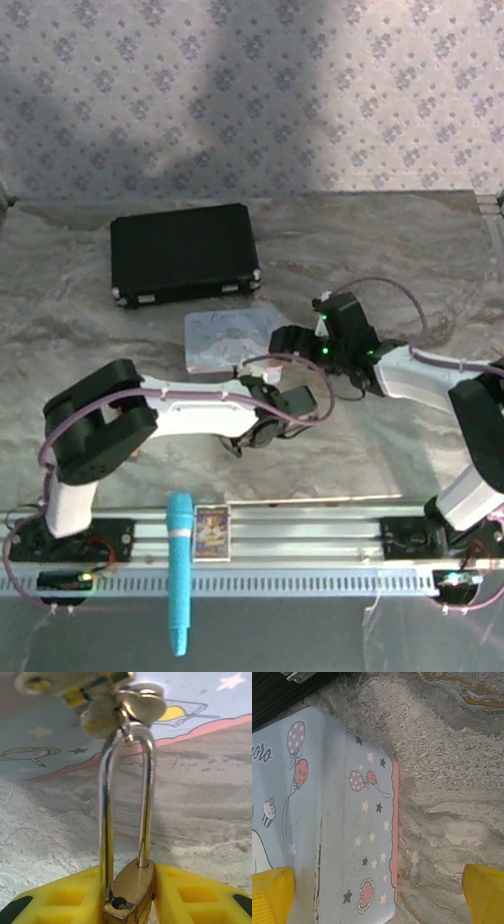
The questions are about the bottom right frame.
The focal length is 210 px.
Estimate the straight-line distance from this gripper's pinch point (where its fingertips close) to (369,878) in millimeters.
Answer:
26

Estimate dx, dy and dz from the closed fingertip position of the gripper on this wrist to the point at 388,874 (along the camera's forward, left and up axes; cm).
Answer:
(3.9, -0.6, -1.4)

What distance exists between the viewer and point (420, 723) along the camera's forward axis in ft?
0.484

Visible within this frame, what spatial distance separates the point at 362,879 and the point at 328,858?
0.030 metres

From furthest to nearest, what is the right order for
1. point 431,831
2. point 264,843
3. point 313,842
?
1. point 431,831
2. point 264,843
3. point 313,842

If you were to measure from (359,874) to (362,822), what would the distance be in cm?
2.8

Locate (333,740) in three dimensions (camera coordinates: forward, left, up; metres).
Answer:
(0.096, 0.021, 0.027)

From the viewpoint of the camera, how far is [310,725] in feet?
0.310

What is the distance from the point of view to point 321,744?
9.1 cm

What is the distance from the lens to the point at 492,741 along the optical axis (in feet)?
0.393

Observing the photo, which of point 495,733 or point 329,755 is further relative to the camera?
point 495,733

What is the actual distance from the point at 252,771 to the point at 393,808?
91 millimetres

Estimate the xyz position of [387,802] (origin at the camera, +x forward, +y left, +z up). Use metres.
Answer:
(0.136, -0.006, -0.003)

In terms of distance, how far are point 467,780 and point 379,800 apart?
2.18 inches

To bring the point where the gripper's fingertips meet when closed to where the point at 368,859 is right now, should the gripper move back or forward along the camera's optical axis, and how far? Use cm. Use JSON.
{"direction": "forward", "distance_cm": 2.3}

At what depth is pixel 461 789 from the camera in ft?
0.416

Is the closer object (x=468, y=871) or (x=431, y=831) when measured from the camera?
(x=468, y=871)

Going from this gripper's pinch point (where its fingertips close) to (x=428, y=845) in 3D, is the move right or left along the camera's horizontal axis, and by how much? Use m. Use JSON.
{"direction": "right", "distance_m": 0.032}

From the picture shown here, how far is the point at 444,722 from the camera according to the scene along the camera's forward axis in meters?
0.137

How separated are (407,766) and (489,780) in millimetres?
55

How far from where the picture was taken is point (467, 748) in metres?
0.127

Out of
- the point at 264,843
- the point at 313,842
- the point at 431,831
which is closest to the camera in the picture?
the point at 313,842

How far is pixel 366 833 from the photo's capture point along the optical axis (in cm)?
11.7

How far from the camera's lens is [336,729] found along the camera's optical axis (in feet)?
0.322

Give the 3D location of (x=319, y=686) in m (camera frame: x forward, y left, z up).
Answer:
(0.208, 0.059, 0.114)

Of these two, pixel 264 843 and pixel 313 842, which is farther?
pixel 264 843

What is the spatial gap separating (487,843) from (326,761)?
98 millimetres
